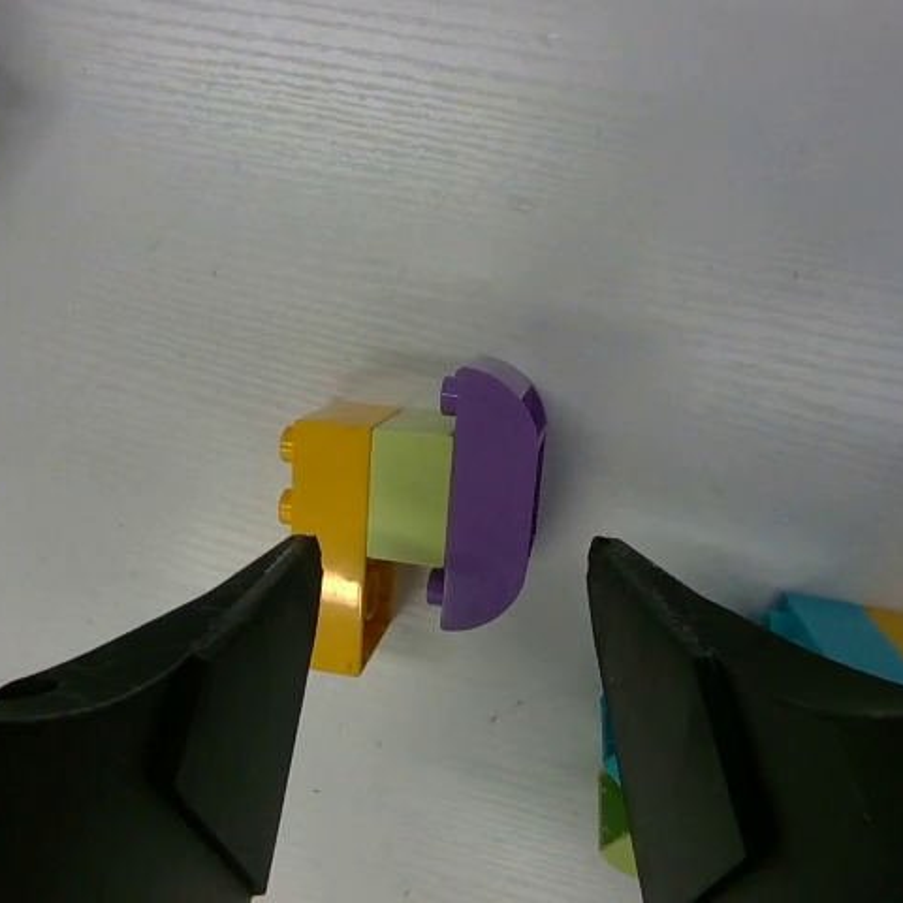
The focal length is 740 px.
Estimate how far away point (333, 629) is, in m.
0.183
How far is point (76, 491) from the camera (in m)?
0.223
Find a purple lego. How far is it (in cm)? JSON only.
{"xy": [501, 424], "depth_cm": 16.5}
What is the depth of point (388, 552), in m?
0.176
